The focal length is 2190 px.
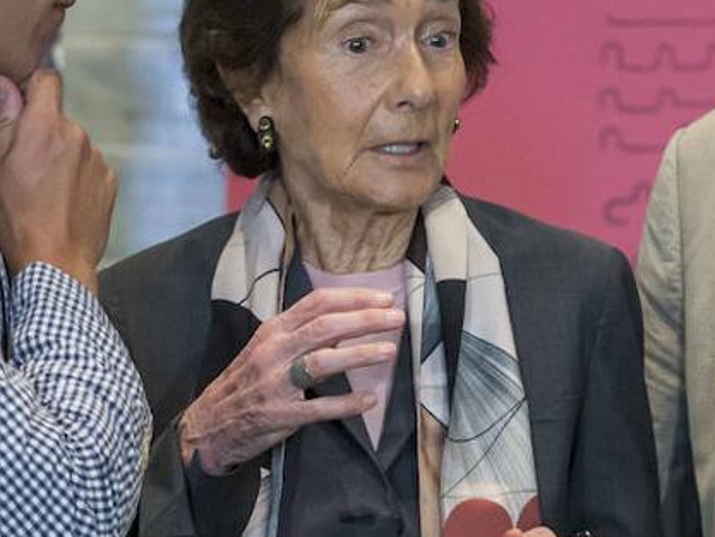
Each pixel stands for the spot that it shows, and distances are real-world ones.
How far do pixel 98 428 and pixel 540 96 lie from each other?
86.9 inches

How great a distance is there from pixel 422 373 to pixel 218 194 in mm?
1634

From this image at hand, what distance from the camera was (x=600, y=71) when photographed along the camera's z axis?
12.6 feet

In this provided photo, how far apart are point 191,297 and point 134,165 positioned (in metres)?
1.57

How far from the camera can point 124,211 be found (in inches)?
165

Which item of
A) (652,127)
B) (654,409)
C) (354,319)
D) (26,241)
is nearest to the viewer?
(26,241)

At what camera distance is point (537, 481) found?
2.52 meters

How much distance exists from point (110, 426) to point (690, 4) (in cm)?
228

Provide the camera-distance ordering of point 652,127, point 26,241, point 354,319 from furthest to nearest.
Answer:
point 652,127 > point 354,319 > point 26,241

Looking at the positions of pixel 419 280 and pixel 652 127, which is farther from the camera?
pixel 652 127

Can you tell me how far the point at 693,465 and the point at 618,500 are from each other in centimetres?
21

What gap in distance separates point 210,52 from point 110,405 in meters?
1.00

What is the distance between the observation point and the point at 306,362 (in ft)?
7.58

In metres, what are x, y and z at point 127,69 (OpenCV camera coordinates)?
(-0.43, -0.37, 4.19)

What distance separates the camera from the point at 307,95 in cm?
260

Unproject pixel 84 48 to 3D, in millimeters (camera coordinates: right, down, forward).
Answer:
(-508, -412, 4189)

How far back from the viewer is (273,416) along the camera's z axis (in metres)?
2.32

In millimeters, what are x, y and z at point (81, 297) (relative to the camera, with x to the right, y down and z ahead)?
(-229, 24, 1867)

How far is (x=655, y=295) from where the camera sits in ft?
9.15

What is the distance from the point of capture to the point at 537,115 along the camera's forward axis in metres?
3.86

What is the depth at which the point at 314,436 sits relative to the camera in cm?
256

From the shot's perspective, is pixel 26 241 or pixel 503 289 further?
pixel 503 289

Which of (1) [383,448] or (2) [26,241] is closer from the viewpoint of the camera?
(2) [26,241]
